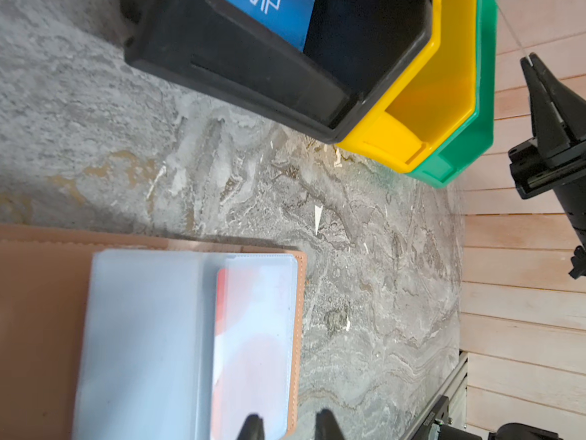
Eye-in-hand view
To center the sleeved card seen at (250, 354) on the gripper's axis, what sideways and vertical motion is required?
1.9cm left, 3.5cm down

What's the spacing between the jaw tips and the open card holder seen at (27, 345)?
About 8.0cm

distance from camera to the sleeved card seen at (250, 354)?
About 16.5cm

